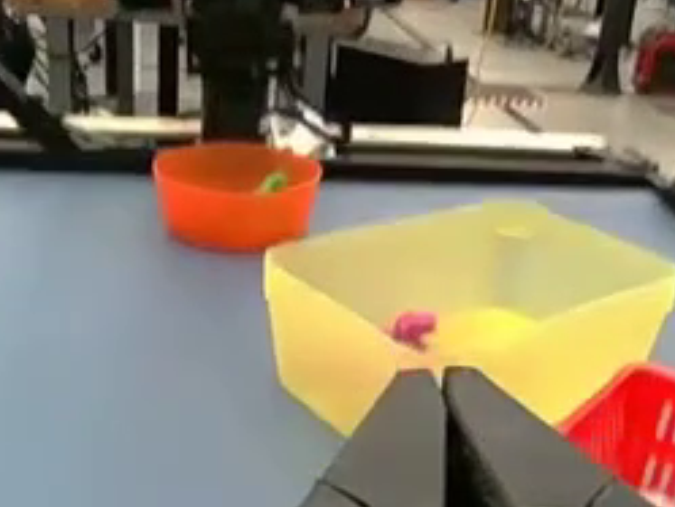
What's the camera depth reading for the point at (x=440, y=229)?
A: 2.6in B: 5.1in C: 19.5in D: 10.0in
C: 19.5in

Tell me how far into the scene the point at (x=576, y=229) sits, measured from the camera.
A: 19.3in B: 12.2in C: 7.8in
A: 19.3in

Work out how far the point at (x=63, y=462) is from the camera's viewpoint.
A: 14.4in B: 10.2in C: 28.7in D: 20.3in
A: 14.4in

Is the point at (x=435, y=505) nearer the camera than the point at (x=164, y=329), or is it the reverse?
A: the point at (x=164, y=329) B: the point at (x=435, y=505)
B: the point at (x=435, y=505)

